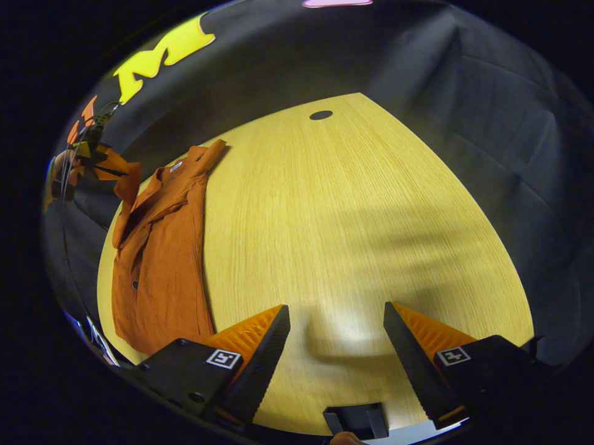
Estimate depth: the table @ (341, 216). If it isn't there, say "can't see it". 22.8 centimetres from the camera.
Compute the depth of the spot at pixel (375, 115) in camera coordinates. Approximately 34.7 centimetres.
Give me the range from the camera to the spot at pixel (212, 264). Depth: 25.6 centimetres.
